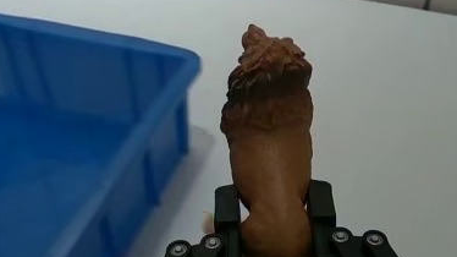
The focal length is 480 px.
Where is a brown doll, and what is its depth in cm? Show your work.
Pixel: (268, 131)
Edge pixels: (230, 160), (311, 162)
Apparent size = √((311 − 230)² + (162 − 160)²) = 81 px
Physical size ≈ 2.8 cm
Depth = focal length × physical size ÷ apparent size = 480 × 2.8 ÷ 81 = 16.6 cm
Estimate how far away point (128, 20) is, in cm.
47.9
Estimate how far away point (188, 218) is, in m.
0.294
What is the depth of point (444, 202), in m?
0.313
